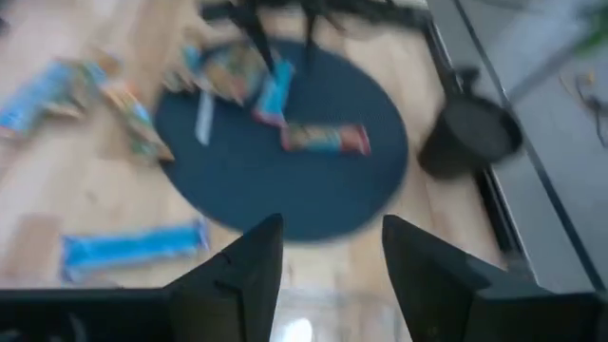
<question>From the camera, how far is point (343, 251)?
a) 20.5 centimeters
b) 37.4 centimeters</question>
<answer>b</answer>
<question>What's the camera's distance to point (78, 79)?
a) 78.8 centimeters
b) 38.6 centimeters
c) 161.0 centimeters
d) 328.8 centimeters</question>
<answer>b</answer>
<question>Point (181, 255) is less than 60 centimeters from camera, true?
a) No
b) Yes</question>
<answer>b</answer>
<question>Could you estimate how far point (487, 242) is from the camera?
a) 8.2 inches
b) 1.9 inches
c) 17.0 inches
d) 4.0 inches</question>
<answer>c</answer>
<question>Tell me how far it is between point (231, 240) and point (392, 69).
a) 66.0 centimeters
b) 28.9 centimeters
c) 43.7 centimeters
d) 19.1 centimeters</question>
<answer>c</answer>
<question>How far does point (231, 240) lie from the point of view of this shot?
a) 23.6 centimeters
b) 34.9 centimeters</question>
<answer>b</answer>
